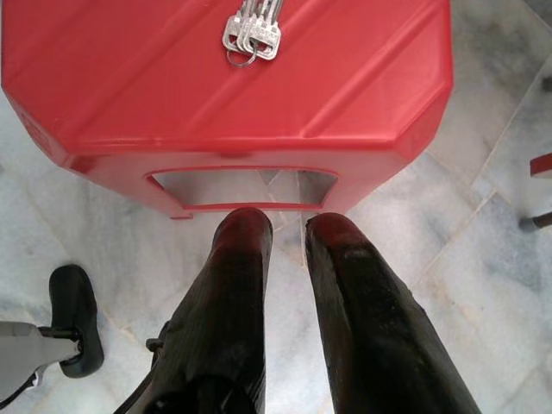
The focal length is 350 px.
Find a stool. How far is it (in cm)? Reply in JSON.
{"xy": [154, 96], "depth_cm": 19.6}
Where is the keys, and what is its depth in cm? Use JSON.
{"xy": [252, 35], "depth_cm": 19.3}
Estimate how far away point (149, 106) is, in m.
0.196
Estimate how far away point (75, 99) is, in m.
0.195
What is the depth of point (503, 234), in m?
0.634
